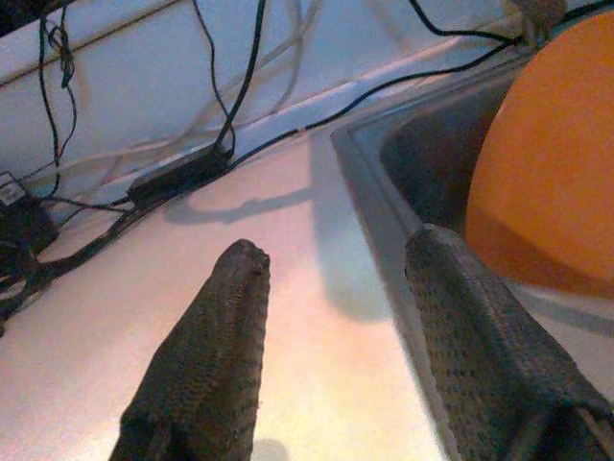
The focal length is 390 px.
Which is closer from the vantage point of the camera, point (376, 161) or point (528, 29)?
point (376, 161)

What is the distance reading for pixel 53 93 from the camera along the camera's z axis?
1.589 ft

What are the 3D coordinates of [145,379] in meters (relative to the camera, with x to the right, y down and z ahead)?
(-0.026, 0.024, 0.061)

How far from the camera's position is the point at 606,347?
0.13 m

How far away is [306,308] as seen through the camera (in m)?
0.21

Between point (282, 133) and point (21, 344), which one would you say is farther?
point (282, 133)

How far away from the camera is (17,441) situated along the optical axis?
0.22 m

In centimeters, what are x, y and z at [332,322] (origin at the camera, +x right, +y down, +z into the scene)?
(1.2, 4.8, 19.8)

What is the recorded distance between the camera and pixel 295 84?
522mm

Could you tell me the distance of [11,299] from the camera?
391 millimetres

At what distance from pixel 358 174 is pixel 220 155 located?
8.99 inches

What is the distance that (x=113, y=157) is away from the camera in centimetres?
55.1

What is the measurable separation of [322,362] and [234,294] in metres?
0.12

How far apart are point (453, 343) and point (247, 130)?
1.655 ft

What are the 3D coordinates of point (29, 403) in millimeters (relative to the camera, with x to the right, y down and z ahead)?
(-181, 113, 248)

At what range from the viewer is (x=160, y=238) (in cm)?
40.3

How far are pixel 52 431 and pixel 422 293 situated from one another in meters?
0.23

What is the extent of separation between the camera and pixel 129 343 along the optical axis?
26.1 centimetres

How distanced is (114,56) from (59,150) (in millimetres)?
159

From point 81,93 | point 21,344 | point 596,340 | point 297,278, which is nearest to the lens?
point 596,340

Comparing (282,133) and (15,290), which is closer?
(15,290)

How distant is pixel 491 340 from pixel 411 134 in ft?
1.38

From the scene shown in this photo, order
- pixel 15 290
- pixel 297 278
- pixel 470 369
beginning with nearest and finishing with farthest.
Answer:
pixel 470 369
pixel 297 278
pixel 15 290
